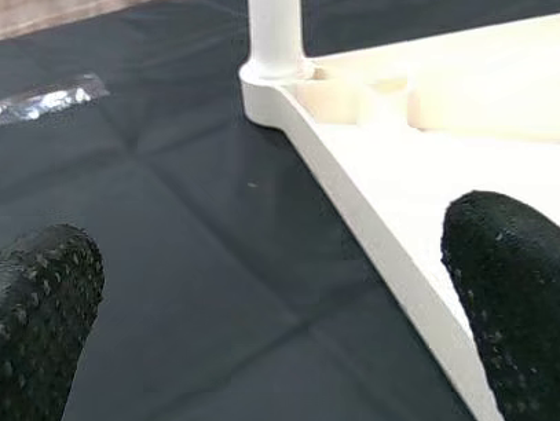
the spot at pixel [464, 207] or the spot at pixel [237, 361] farther away:
The spot at pixel [237, 361].
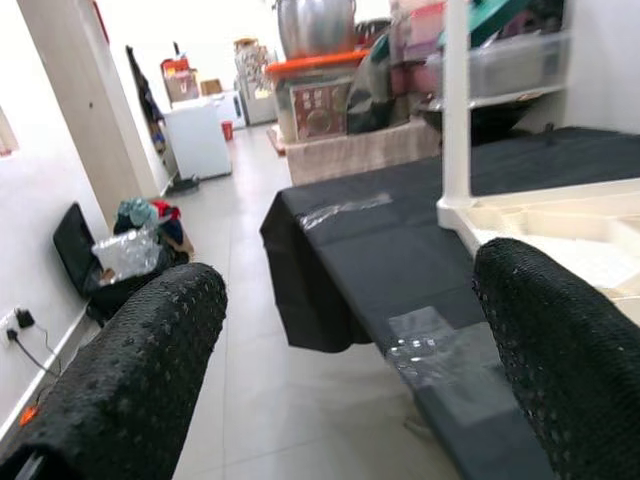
the spot at pixel [200, 377] or the spot at pixel [484, 26] farther away:
The spot at pixel [484, 26].
